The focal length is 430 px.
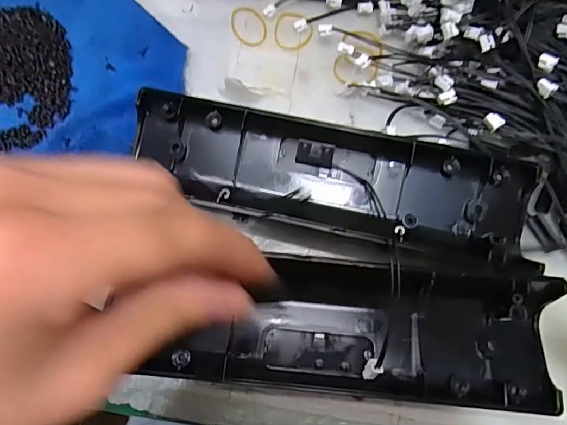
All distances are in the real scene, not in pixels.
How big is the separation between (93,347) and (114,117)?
0.20m

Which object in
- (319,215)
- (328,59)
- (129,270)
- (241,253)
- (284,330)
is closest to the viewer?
(129,270)

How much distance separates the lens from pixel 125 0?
0.994ft

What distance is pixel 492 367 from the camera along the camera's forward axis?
0.804ft

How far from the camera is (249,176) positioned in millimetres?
275

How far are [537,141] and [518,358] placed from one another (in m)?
0.13

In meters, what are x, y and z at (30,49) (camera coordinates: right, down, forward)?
(-0.170, -0.109, 0.288)

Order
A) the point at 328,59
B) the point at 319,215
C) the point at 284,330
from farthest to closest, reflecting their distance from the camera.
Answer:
1. the point at 328,59
2. the point at 319,215
3. the point at 284,330

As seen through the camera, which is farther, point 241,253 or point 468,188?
point 468,188

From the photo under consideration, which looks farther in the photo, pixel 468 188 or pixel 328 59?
pixel 328 59

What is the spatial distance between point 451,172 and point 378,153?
0.04 metres

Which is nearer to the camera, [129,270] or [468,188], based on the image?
[129,270]

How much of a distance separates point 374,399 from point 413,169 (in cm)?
13.9

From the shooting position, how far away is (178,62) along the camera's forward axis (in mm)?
292

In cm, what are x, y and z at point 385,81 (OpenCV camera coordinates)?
(6.7, -8.6, 28.3)

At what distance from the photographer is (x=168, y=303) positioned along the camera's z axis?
134mm

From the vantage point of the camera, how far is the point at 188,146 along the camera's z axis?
278 millimetres

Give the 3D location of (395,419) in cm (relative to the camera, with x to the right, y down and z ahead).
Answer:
(6.3, 11.6, 24.3)

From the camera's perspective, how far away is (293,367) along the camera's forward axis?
0.24 m

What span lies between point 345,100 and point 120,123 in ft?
0.49

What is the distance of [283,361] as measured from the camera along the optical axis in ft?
0.81

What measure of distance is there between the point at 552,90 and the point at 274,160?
0.545 ft

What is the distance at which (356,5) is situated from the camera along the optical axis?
1.016ft
